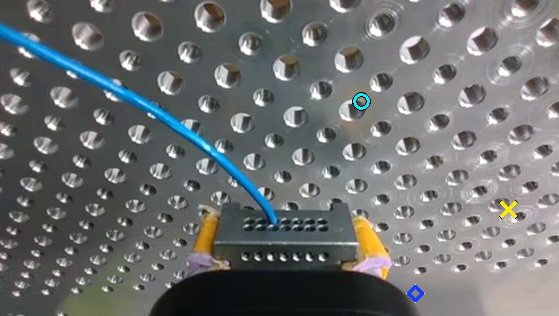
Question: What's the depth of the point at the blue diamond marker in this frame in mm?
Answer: 228

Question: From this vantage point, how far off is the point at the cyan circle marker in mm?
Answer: 138

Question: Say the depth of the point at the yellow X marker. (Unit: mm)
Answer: 175

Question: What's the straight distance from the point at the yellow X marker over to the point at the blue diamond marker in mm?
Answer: 78

